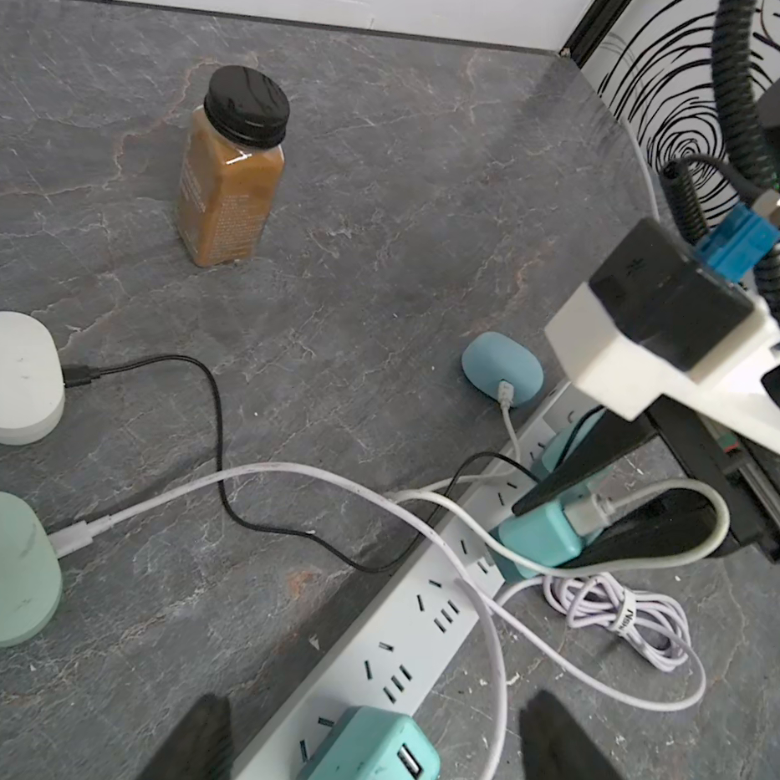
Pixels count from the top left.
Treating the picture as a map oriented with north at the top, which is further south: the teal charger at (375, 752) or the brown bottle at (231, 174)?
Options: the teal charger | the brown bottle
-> the teal charger
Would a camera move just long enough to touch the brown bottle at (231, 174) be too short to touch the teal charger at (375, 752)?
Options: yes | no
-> no
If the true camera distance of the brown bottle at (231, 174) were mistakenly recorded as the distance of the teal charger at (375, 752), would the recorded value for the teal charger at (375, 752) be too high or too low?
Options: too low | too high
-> too high
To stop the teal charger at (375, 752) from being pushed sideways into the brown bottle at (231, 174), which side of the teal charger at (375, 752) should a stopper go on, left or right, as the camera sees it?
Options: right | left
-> left
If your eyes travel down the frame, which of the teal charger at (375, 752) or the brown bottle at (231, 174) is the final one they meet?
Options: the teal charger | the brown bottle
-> the teal charger
